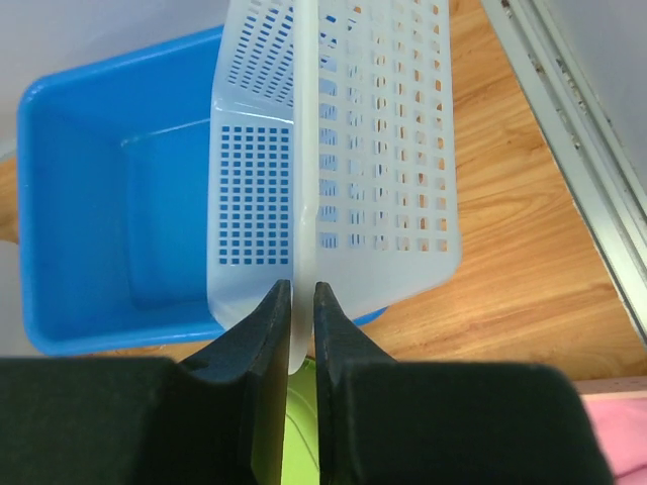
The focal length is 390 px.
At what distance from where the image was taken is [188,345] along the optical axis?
0.503m

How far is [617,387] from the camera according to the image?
34.4 cm

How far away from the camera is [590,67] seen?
443mm

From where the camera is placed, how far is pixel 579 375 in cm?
40.2

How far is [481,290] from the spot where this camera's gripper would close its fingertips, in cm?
33.8

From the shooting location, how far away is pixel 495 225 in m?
0.434

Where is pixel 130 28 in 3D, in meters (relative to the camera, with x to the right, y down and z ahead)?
(-0.235, -0.261, 0.481)

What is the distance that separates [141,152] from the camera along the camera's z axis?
54.3 cm

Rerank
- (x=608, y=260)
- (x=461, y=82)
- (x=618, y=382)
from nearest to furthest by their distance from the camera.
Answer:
(x=618, y=382) → (x=608, y=260) → (x=461, y=82)

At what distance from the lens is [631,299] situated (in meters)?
0.400

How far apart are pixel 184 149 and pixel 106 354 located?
0.288 metres

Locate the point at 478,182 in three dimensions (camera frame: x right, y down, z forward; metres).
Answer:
(0.179, -0.065, 0.443)

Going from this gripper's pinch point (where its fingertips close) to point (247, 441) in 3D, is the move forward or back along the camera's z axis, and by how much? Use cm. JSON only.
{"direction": "back", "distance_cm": 9.1}

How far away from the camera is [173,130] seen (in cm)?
53.4

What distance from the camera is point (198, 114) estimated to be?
1.691 ft

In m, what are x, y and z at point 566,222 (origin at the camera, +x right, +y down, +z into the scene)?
(0.264, -0.018, 0.418)

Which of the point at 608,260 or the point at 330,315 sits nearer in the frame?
the point at 330,315

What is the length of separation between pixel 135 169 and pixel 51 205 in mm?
124

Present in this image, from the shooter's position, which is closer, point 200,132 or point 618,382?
point 618,382

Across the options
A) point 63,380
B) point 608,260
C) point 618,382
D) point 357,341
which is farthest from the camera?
point 608,260

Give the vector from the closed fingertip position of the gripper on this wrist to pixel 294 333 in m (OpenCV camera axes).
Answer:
(-0.001, 0.009, -0.031)

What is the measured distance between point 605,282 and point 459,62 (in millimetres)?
292

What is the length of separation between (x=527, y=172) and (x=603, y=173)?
0.279 feet

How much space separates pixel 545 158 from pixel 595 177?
0.061 m

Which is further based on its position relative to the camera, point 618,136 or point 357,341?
point 618,136

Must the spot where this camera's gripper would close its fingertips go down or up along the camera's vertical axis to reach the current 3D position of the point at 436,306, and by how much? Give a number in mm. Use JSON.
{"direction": "down", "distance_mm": 55}

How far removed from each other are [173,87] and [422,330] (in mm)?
402
